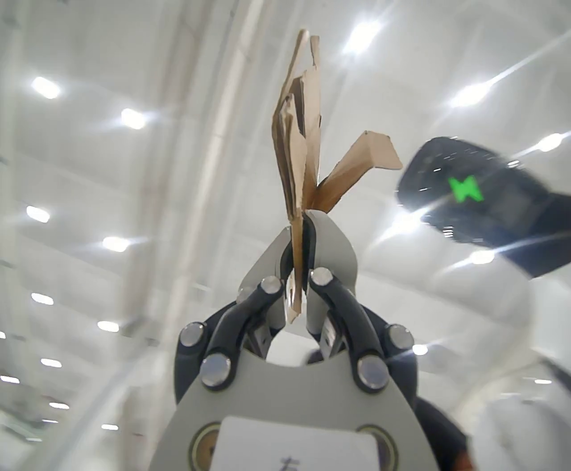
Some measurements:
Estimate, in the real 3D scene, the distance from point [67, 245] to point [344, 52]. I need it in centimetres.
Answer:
521.3 cm
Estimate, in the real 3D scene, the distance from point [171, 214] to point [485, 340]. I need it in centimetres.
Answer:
540.9 cm
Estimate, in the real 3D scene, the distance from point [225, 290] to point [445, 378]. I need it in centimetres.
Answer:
386.8 cm
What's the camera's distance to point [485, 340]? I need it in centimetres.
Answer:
316.4 cm
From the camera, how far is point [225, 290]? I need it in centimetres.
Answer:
378.2 cm
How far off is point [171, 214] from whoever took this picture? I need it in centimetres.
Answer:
360.8 cm
